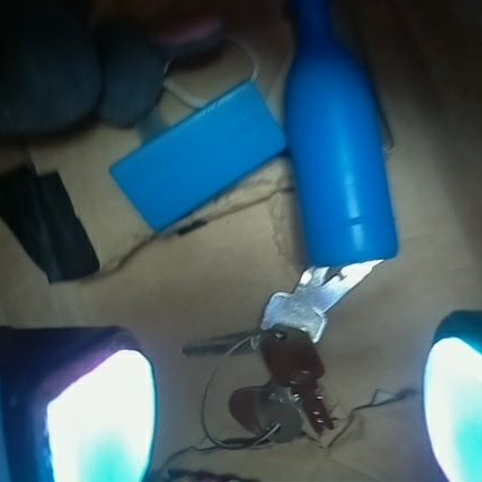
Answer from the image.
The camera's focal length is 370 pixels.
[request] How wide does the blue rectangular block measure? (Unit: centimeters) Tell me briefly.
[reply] About 2.8 cm, judging by the image.
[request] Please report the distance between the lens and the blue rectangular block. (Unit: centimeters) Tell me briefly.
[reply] Approximately 13.2 cm.
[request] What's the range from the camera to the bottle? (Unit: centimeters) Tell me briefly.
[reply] 12.0 cm.
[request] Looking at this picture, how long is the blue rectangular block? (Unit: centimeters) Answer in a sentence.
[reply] I'd guess 6.0 cm.
